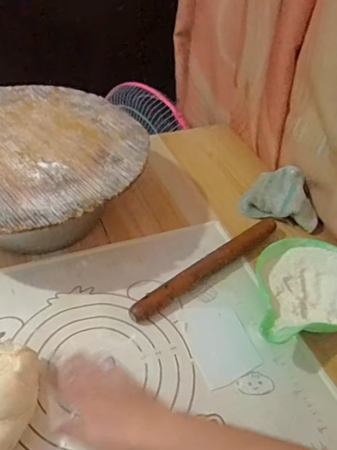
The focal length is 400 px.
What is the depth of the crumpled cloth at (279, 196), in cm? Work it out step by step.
Edge pixels: (240, 209), (315, 209)
Actual size ≈ 12.6 cm
Size in pixels = 315 - 240 = 75 px
Distance = focal length × actual size / size in pixels = 400 × 12.6 / 75 = 67.2 cm
